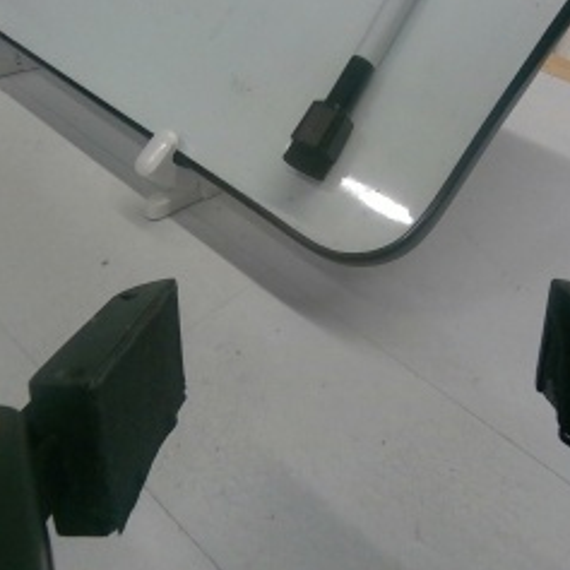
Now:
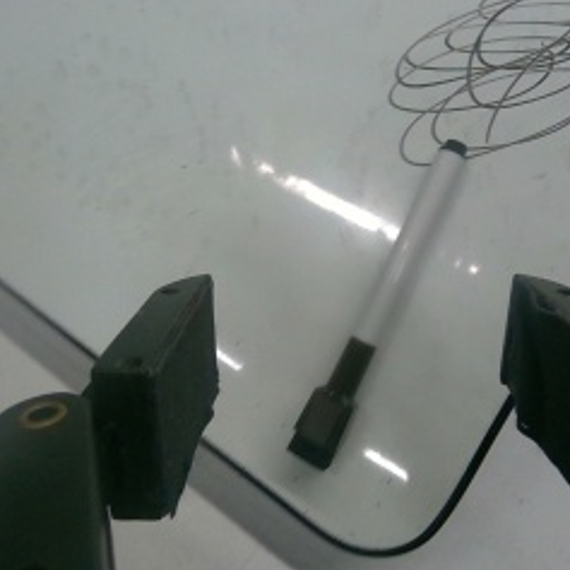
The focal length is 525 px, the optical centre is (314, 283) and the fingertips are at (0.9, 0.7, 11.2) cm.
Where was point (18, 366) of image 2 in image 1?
[57, 146]
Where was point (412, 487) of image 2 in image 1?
[398, 195]
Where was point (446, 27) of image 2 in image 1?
out of view
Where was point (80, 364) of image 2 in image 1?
[117, 135]
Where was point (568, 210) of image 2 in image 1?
out of view
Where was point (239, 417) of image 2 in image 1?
[245, 151]
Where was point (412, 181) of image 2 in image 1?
out of view
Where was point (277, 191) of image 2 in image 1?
out of view
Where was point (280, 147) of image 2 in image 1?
out of view
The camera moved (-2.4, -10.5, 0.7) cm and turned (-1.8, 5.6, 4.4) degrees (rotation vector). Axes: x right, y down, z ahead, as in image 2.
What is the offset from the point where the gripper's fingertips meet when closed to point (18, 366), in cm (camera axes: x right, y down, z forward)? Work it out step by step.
Match in image 1: (57, 146)
Lens distortion: small
Corrected for the turn = (57, 146) rotated by (1.8, -5.6, -4.4) degrees = (-24, 143)
Disparity in y = 143 - 366 = -223 px
Pixels from centre = 143 - 283 = -140 px
Depth = (focal length * move down - pixels from centre * move ahead) / disparity = (525 * (-10.5) - (-140) * 0.7) / (-223) = (-5512.5 - (-98)) / (-223) = -5414.5 / (-223) = 24.3 cm
Right of the camera = (x - centre x) * depth / focal length = (18 - 314) * 24.3 / 525 = -13.7 cm
Down from the camera = (y - centre y) * depth / focal length = (366 - 283) * 24.3 / 525 = 3.8 cm
Offset = (right, down, depth) - fingertips = (-13.7, 3.8, 24.3) - (0.9, 0.7, 11.2) = (-14.6, 3.1, 13.1) cm
Between the fingers? no
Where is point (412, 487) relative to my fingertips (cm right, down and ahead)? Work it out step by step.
Match in image 1: (398, 195)
Lens distortion: small
Corrected for the turn = (398, 195) rotated by (1.8, -5.6, -4.4) degrees = (339, 175)
Disparity in y = 175 - 487 = -312 px
Pixels from centre = 175 - 283 = -108 px
Depth = (focal length * move down - pixels from centre * move ahead) / disparity = (525 * (-10.5) - (-108) * 0.7) / (-312) = (-5512.5 - (-75.6)) / (-312) = -5436.9 / (-312) = 17.4 cm
Right of the camera = (x - centre x) * depth / focal length = (412 - 314) * 17.4 / 525 = 3.2 cm
Down from the camera = (y - centre y) * depth / focal length = (487 - 283) * 17.4 / 525 = 6.8 cm
Offset = (right, down, depth) - fingertips = (3.2, 6.8, 17.4) - (0.9, 0.7, 11.2) = (2.3, 6.1, 6.2) cm
Between the fingers? no
